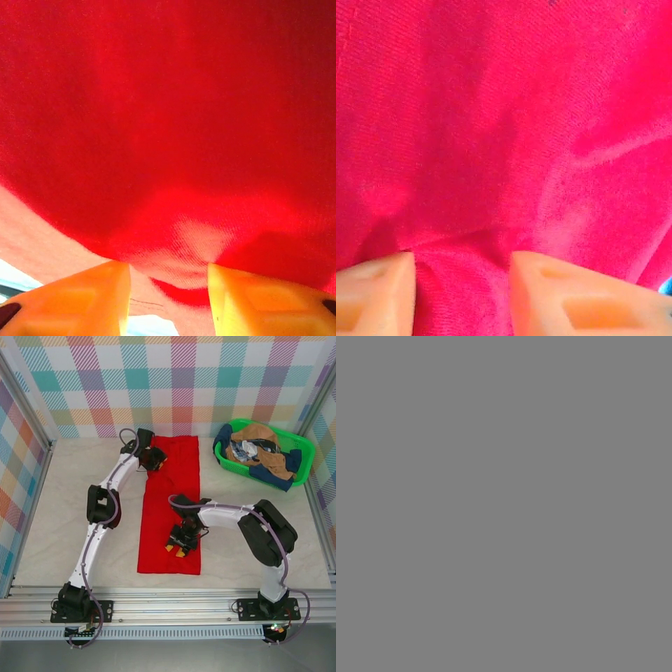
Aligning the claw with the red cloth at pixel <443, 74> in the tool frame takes 0.4 centimeters to the left and 4.3 centimeters up.
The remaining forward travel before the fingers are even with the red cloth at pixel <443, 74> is 1.3 centimeters.
